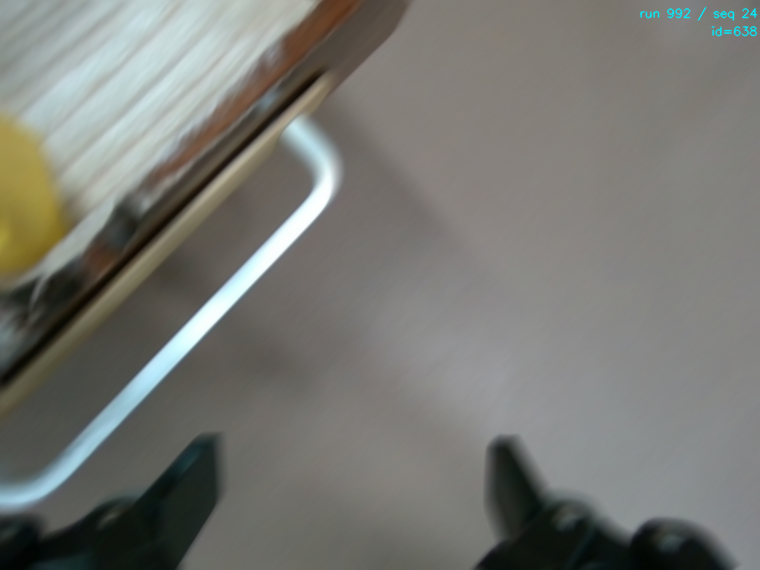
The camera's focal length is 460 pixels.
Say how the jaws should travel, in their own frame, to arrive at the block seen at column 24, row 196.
left by 11 centimetres / up by 9 centimetres / back by 1 centimetre
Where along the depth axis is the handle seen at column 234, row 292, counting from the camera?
16 centimetres
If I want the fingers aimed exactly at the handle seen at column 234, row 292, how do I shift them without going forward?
left by 4 centimetres / up by 6 centimetres
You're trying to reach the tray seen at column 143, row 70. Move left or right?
left
